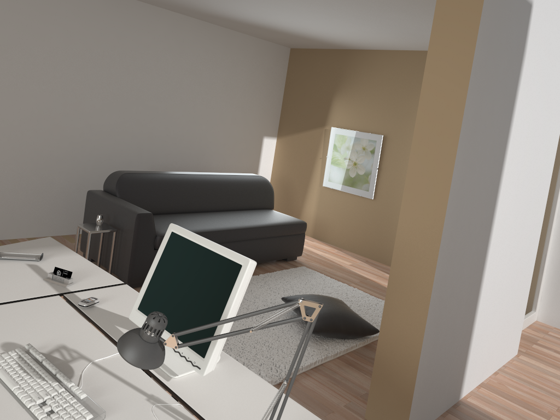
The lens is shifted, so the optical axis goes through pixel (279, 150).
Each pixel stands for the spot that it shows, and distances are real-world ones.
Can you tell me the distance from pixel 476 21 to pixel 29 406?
7.84 ft

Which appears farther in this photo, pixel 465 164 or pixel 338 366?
pixel 338 366

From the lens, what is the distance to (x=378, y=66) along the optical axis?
6123mm

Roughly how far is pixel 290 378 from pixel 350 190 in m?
3.51

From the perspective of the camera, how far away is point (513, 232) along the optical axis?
10.8 ft

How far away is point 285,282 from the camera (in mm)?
4618

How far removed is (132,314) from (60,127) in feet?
12.0

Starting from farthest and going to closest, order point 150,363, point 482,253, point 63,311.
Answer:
point 482,253 → point 63,311 → point 150,363

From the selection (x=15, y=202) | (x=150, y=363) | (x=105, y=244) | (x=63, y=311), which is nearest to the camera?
(x=150, y=363)

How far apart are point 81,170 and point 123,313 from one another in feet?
11.6

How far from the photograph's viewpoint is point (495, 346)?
11.2ft

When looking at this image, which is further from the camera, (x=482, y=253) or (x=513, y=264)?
(x=513, y=264)

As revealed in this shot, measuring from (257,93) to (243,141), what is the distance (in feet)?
2.38

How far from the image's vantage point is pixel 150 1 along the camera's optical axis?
17.3ft

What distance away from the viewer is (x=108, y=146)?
5347 mm

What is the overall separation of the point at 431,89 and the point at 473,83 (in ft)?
0.67

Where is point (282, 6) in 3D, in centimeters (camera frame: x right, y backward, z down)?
(2, -453, -136)

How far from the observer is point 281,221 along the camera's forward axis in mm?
5253

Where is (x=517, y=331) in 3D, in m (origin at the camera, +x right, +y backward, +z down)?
(1.85, -3.76, 1.42)

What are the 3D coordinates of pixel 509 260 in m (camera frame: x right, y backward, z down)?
(1.60, -3.34, 0.76)

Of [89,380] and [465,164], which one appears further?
[465,164]

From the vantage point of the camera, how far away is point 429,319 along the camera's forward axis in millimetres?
2508

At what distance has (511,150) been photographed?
3.01m
